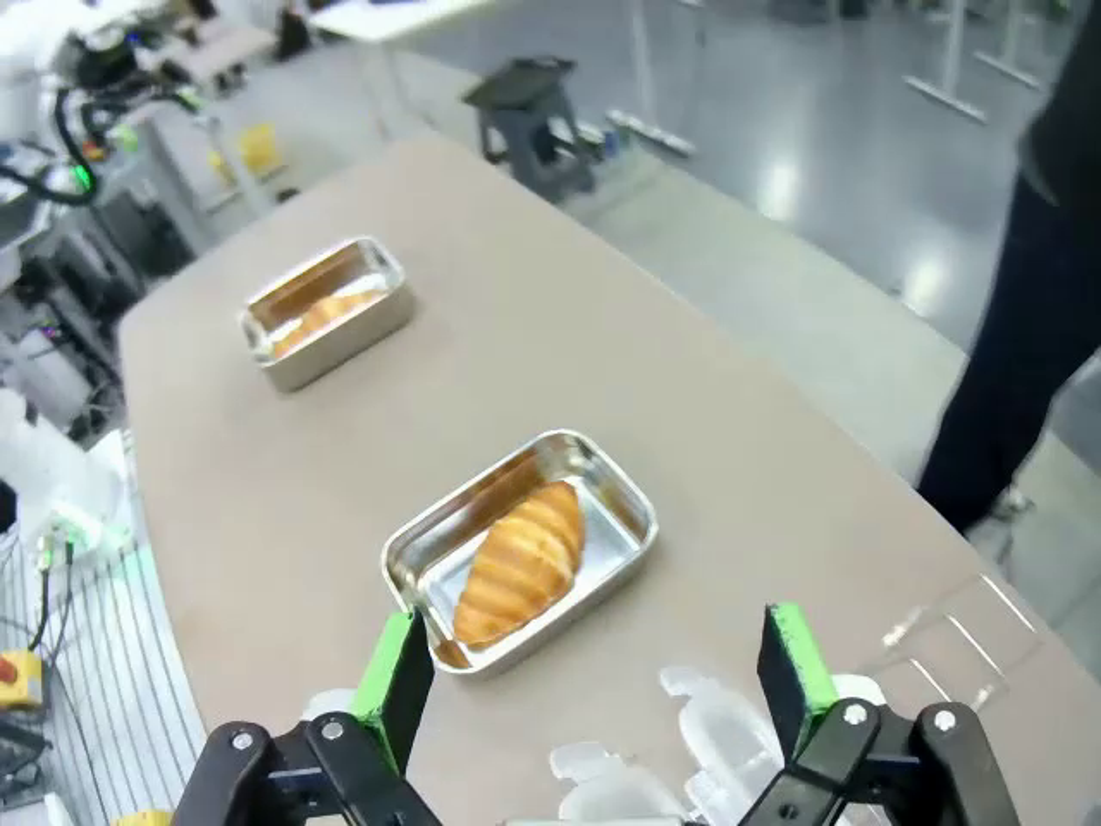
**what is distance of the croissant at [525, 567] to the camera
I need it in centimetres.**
41.0 centimetres

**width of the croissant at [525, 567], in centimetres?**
6.5 centimetres

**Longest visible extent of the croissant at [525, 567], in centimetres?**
11.2 centimetres

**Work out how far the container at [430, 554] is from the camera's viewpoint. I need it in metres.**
0.475 metres

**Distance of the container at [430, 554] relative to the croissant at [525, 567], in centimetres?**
9.9 centimetres

